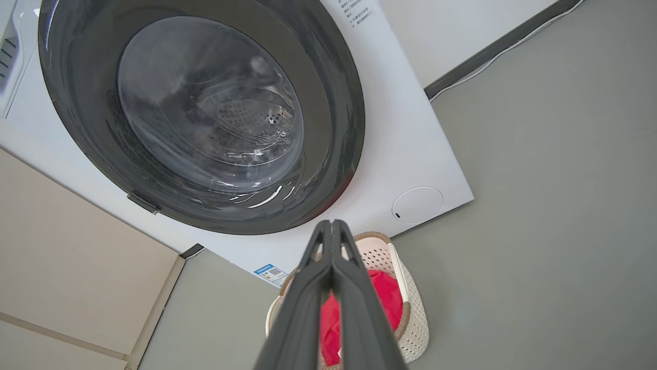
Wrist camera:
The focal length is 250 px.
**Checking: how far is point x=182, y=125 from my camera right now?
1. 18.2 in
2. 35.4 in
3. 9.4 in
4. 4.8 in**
1. 18.2 in

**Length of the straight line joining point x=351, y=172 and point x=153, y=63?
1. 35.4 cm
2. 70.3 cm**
1. 35.4 cm

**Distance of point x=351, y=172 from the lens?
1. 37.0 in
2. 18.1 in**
2. 18.1 in

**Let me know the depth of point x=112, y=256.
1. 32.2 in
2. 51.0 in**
2. 51.0 in

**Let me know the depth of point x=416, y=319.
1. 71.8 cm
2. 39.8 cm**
2. 39.8 cm

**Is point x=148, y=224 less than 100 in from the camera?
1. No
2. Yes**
2. Yes

